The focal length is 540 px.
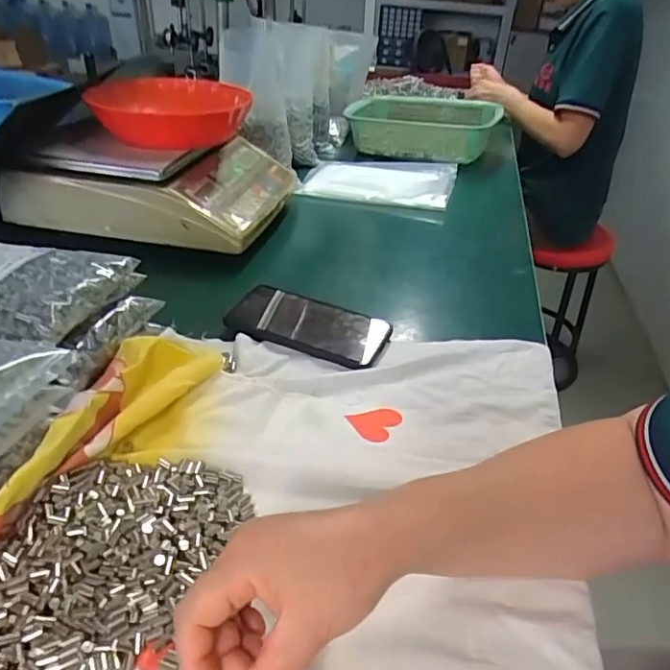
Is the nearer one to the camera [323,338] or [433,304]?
[323,338]

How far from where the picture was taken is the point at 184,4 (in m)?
1.408

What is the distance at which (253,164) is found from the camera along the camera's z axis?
80.5 cm

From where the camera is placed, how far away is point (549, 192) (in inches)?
52.92

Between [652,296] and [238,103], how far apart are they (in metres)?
1.605

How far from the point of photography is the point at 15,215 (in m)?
0.708

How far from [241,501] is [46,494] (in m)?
0.132

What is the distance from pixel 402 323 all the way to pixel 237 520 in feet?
0.977

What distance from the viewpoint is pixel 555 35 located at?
3.833ft

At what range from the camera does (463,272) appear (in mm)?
707

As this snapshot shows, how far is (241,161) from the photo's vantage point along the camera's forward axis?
79.4 cm

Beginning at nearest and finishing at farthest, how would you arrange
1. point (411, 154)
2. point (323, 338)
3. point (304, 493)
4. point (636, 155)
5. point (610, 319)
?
point (304, 493), point (323, 338), point (411, 154), point (636, 155), point (610, 319)

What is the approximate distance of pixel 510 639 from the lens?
0.301 metres

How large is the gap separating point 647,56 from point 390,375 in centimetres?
121.7

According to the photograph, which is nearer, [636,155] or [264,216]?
[264,216]

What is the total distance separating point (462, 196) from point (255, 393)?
0.617 meters

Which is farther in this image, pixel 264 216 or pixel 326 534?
pixel 264 216

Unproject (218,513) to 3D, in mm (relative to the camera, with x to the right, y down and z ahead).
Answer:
(-79, 122, 363)

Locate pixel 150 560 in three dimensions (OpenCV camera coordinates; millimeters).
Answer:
(-114, 140, 329)

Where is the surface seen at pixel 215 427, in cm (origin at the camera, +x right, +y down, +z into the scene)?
(-9.7, 7.6, 43.8)

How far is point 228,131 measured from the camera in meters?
0.759

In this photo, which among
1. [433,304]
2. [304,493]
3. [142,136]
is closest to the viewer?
[304,493]

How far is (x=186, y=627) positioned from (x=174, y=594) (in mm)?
94
